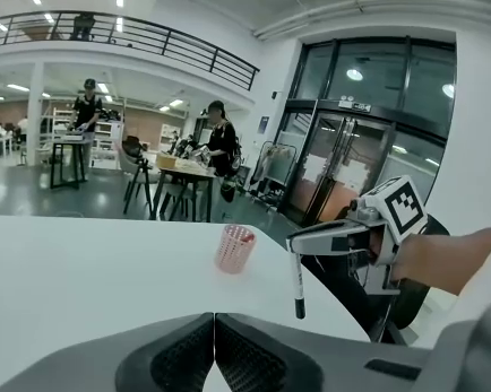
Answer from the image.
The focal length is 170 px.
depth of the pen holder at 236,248 Its depth is about 0.37 m.
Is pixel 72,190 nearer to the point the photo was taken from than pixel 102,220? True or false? False
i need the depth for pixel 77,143 Its depth is about 1.81 m.
